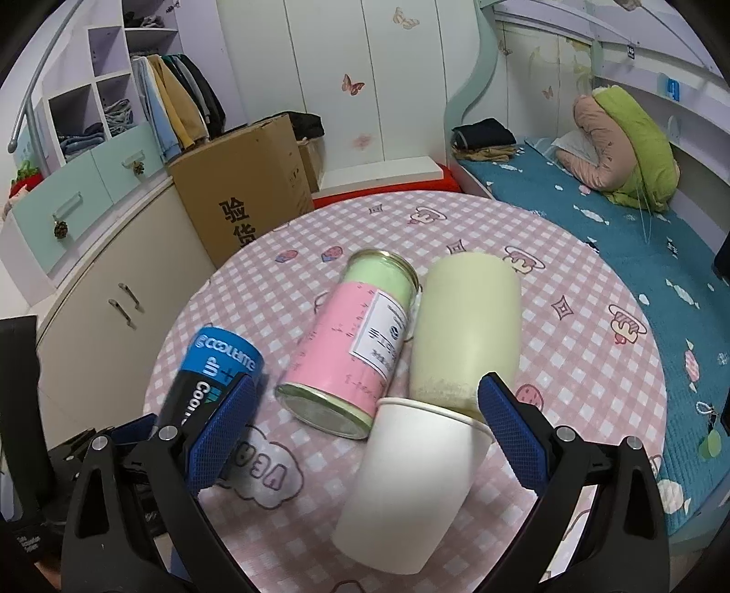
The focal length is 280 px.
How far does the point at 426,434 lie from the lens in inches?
4.64

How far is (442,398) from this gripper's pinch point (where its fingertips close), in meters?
0.043

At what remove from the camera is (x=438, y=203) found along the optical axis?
407 mm

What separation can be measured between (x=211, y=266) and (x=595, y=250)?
4.916 ft

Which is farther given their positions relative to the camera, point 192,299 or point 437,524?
point 192,299

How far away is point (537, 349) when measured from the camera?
8.04 inches

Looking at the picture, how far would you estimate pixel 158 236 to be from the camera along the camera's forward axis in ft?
2.608

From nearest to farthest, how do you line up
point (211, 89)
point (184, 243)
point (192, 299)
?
point (192, 299) < point (184, 243) < point (211, 89)

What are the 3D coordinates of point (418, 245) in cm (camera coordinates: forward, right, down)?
(33.5, 6.6, -6.2)

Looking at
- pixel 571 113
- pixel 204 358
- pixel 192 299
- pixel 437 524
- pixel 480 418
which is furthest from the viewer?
pixel 571 113

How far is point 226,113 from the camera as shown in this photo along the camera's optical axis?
117.5 centimetres

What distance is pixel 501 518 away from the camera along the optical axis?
0.396 ft

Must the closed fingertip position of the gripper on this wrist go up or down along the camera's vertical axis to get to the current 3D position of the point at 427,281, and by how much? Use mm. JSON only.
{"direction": "up", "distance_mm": 48}

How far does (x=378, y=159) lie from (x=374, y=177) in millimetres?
276

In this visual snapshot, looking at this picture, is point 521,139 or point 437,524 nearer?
point 437,524

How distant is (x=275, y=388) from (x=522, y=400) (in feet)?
0.578

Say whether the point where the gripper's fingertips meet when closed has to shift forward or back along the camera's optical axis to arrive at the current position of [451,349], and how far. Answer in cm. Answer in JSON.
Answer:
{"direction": "forward", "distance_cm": 2.2}

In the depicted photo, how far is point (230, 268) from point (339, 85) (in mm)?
1388

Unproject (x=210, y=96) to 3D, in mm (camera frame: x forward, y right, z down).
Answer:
(1017, -802, -1044)

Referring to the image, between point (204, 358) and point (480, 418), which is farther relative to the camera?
point (204, 358)

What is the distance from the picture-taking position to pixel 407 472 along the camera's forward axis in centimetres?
11.2

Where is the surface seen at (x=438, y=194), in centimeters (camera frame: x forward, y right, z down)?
(42.9, 12.1, -16.8)

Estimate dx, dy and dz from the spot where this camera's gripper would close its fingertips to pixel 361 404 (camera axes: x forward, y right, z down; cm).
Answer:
(2.3, -0.3, 2.5)

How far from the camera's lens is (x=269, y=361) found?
0.247 metres

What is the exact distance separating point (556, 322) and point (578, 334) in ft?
0.083

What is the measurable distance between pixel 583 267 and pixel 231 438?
0.363m

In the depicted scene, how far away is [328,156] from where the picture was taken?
150.4 centimetres
